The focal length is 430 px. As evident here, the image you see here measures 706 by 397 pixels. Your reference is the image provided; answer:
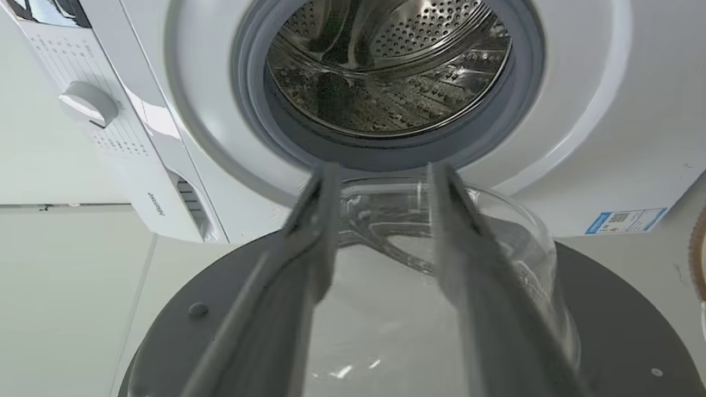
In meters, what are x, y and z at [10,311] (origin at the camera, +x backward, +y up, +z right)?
(-1.765, -0.440, -1.340)

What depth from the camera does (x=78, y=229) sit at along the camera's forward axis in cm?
202.5

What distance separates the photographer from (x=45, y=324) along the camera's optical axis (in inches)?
67.20

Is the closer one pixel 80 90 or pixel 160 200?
pixel 80 90

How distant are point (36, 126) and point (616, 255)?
1950 mm

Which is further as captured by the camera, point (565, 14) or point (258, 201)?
point (258, 201)

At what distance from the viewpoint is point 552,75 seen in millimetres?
452

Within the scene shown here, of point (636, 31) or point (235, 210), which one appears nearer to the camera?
point (636, 31)

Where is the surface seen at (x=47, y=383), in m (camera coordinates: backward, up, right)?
(-1.540, -0.623, -1.030)

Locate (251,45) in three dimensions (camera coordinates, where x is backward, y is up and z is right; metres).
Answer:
(-0.416, 0.151, -0.101)

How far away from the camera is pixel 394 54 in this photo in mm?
859

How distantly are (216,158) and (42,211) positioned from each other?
82.04 inches

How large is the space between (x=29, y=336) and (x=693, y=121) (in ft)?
6.847

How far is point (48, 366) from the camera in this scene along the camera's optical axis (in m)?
1.585

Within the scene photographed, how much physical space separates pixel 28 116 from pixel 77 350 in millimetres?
866

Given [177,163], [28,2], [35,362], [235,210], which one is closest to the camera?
[28,2]

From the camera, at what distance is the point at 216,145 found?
539 mm

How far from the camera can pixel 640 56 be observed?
0.409 metres

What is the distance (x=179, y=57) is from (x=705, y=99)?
23.08 inches

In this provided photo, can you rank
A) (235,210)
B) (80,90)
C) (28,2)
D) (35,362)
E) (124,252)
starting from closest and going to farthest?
1. (28,2)
2. (80,90)
3. (235,210)
4. (35,362)
5. (124,252)

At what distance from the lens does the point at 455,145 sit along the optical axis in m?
0.584

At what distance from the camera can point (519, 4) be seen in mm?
380

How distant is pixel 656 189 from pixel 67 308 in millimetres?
1965
